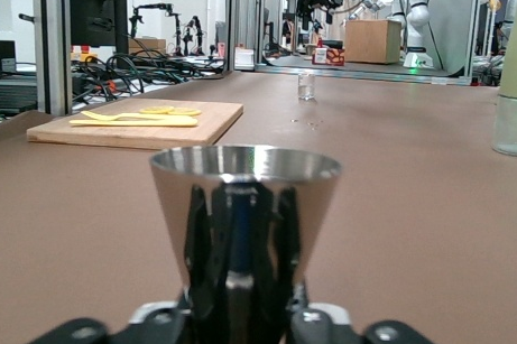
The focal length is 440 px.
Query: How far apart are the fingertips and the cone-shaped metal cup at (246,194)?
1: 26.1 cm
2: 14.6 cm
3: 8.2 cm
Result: 3: 8.2 cm
